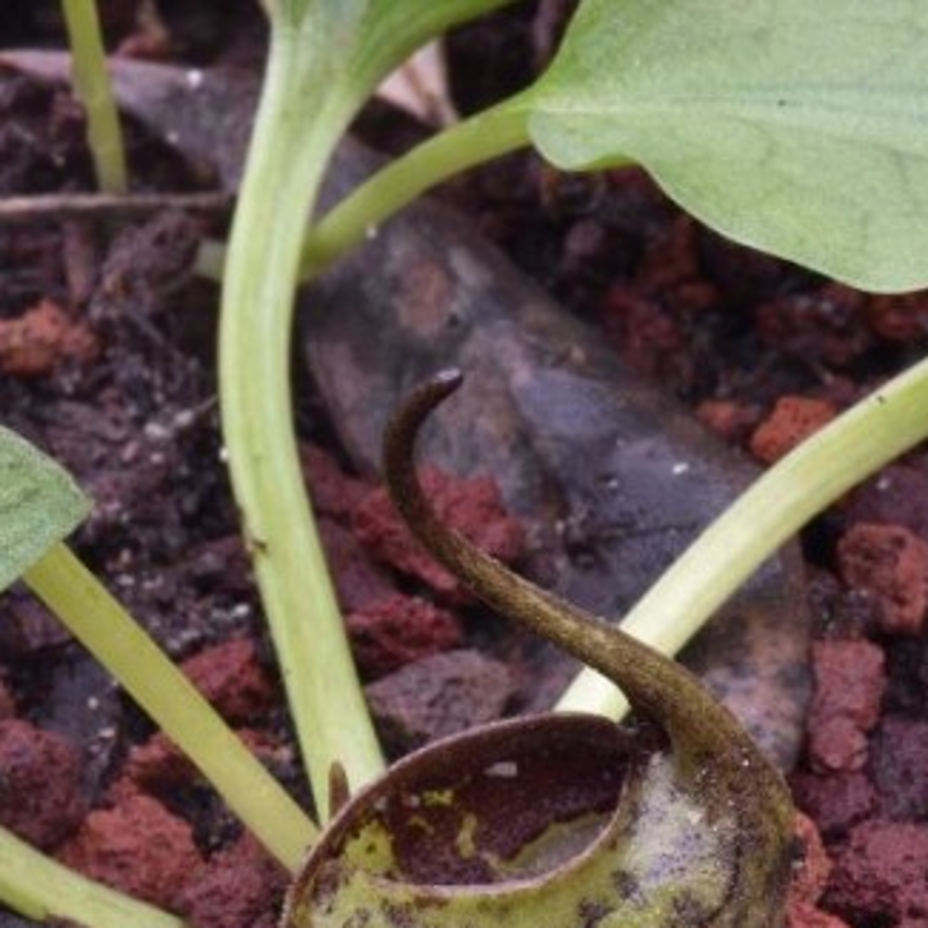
(1) please estimate depth for the green stem at (269, 412)
Give it in centimeters. Return JSON.
Solution: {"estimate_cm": 19.4}
(2) Estimate, in the real 3D scene, the distance from the green stem at (269, 412) to the small stone at (912, 875). Give it in centimeters. Return JSON.
Solution: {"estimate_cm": 4.0}
(3) How far apart are the spot at pixel (75, 715) and the spot at pixel (758, 909) in real space, point to point? Give it in centimeters. Return JSON.
Solution: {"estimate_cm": 4.2}
(4) Can you tell me whether the spot at pixel (207, 49) or the spot at pixel (886, 252) is closer to the camera? Return JSON.
Solution: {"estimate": "spot at pixel (886, 252)"}
(5) i need the depth for the small stone at (912, 875)
Give it in centimeters. Return JSON.
Solution: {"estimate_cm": 18.6}
(6) Please determine whether the spot at pixel (758, 909) is closer to the camera than the spot at pixel (75, 715). Return JSON.
Solution: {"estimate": true}
